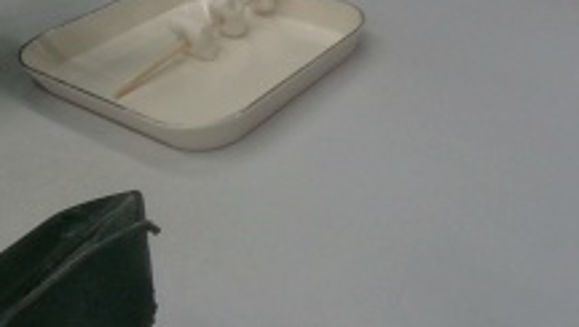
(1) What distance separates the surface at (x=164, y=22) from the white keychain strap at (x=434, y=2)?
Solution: not found
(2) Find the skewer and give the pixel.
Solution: (x=146, y=73)
